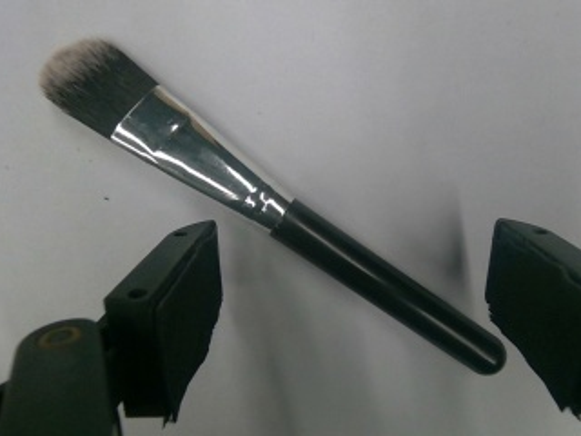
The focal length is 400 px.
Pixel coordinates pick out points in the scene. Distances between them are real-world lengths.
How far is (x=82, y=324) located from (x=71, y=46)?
7.6cm

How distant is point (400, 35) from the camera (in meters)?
0.101

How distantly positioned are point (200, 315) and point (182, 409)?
2.27 inches

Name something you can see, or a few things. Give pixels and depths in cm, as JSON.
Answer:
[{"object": "makeup brush", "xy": [269, 204], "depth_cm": 10.1}, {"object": "white counter", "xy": [482, 93], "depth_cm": 10.2}]

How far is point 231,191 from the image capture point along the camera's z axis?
101mm

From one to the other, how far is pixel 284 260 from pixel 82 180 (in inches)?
2.32

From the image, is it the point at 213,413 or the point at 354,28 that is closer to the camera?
the point at 354,28

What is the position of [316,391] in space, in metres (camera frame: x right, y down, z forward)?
(0.008, 0.053, 0.119)

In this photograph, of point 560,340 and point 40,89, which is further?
point 40,89

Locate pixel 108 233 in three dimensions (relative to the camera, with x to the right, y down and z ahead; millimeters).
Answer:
(-50, 4, 113)

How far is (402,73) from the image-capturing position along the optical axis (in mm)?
102

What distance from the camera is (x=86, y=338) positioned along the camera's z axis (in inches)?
2.39

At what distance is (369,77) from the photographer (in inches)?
4.05

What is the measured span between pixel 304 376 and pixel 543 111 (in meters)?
0.102

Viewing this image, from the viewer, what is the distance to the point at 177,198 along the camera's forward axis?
4.33 inches

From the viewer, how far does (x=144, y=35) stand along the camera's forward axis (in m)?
0.104

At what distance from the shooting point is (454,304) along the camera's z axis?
0.112m

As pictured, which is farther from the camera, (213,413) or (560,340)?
(213,413)
